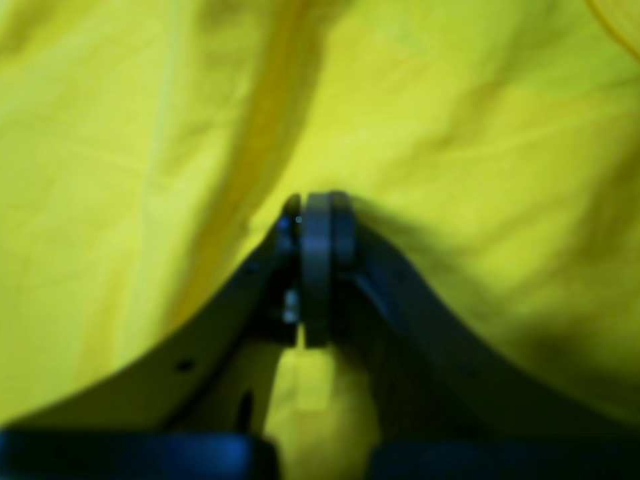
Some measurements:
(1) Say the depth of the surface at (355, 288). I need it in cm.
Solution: Approx. 8.7 centimetres.
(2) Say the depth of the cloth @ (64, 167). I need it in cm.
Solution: Approx. 15.5 centimetres.
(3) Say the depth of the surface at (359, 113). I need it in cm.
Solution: Approx. 13.2 centimetres.
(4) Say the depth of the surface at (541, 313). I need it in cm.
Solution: Approx. 11.5 centimetres.
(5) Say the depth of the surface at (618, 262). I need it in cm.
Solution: Approx. 11.2 centimetres.
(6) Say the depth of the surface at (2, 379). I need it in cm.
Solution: Approx. 16.0 centimetres.
